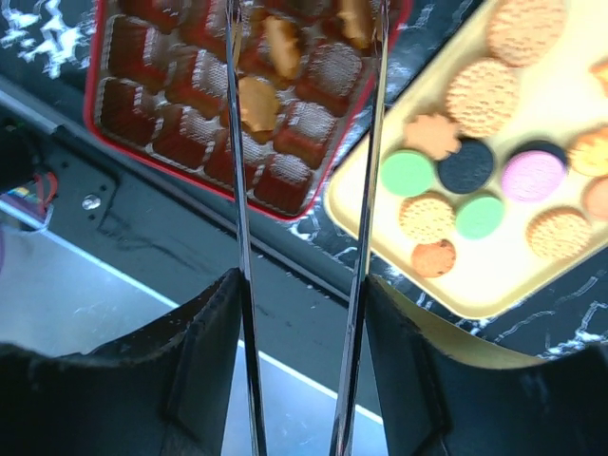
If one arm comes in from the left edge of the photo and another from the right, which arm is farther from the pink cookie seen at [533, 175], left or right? left
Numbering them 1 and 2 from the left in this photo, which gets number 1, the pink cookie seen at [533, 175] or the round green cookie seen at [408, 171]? the round green cookie
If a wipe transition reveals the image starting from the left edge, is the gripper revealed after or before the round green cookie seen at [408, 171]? before
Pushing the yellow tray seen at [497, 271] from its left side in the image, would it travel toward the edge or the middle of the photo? the edge
